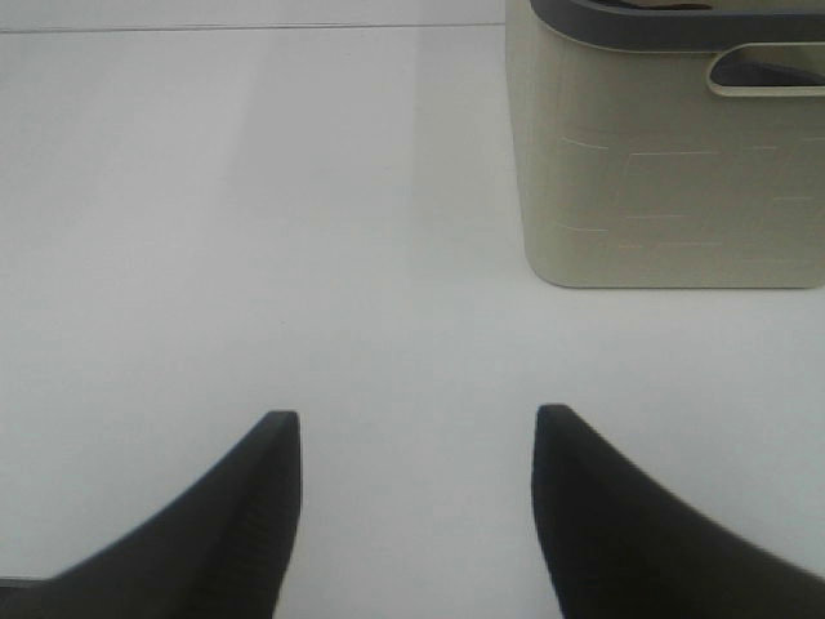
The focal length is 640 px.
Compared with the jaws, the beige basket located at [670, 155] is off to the right.
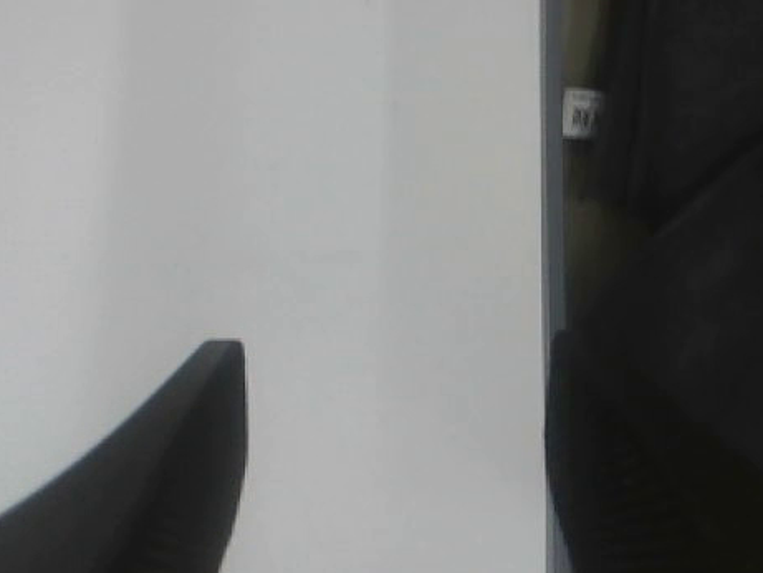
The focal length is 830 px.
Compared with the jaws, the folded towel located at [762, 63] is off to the right.
